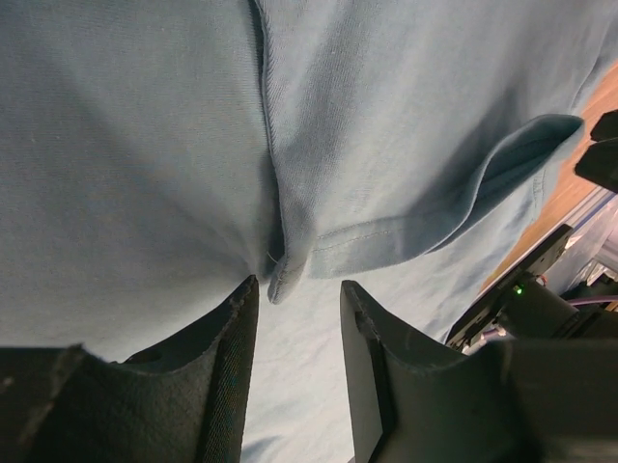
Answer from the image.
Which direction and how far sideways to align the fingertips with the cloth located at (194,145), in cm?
Left 2.9 centimeters
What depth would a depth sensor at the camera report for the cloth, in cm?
Roughly 10.5 centimeters
